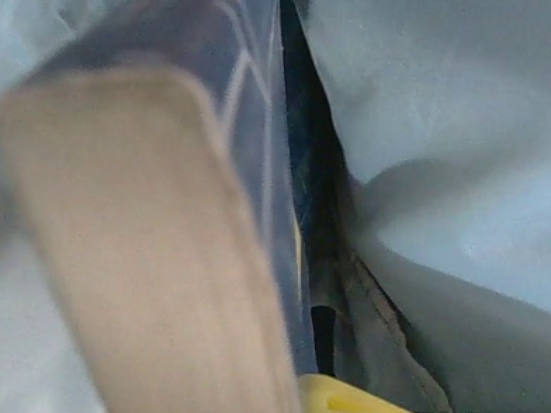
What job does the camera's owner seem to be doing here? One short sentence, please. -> It seems to be reaching in to pick up a book-like item from among pale, loose material.
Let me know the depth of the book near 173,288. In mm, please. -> 45 millimetres
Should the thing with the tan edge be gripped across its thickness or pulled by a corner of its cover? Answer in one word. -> Thickness
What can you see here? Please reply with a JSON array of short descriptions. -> ["thick book-like object with tan page edges and a dark blue cover", "pale grey-blue material", "yellow object, partly in view"]
